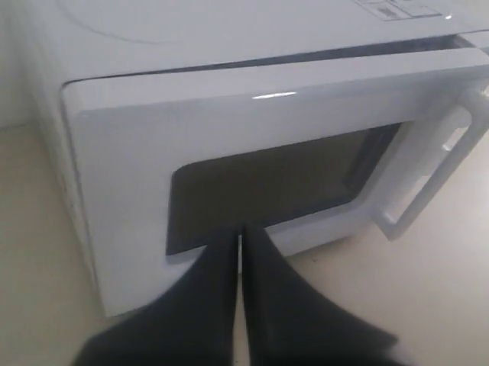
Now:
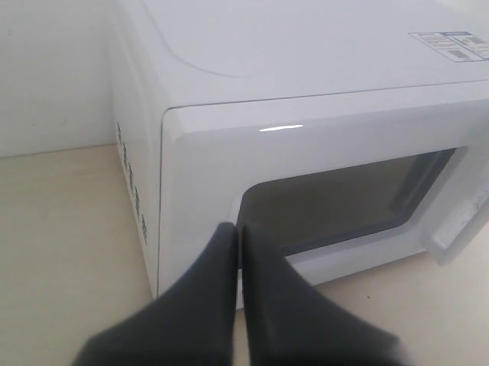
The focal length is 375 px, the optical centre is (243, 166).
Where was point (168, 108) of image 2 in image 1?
[65, 82]
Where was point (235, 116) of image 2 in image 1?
[146, 88]
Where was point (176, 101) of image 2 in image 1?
[76, 73]
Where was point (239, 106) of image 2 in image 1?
[151, 76]
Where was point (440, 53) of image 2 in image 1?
[370, 12]
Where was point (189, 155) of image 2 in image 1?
[95, 136]
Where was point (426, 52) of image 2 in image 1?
[356, 11]
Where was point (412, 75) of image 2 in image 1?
[341, 36]
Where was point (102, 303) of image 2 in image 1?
[33, 297]
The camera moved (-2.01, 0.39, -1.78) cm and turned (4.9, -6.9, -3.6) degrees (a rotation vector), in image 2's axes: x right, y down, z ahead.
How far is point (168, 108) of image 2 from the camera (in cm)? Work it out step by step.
Match in image 1: (65, 82)
Lens distortion: small
Corrected for the turn = (65, 82) rotated by (-4.9, 6.9, 3.6) degrees = (124, 109)
Disparity in x = 124 - 168 = -44 px
Pixels from centre = 124 - 243 = -119 px
Depth = (focal length * move right - pixels from centre * move ahead) / disparity = (375 * (-2.01) - (-119) * (-1.78)) / (-44) = (-753.75 - 211.82) / (-44) = -965.57 / (-44) = 21.9 cm
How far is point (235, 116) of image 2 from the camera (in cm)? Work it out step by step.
Match in image 1: (146, 88)
Lens distortion: small
Corrected for the turn = (146, 88) rotated by (-4.9, 6.9, 3.6) degrees = (198, 118)
Disparity in x = 198 - 235 = -37 px
Pixels from centre = 198 - 243 = -45 px
Depth = (focal length * move right - pixels from centre * move ahead) / disparity = (375 * (-2.01) - (-45) * (-1.78)) / (-37) = (-753.75 - 80.1) / (-37) = -833.85 / (-37) = 22.5 cm
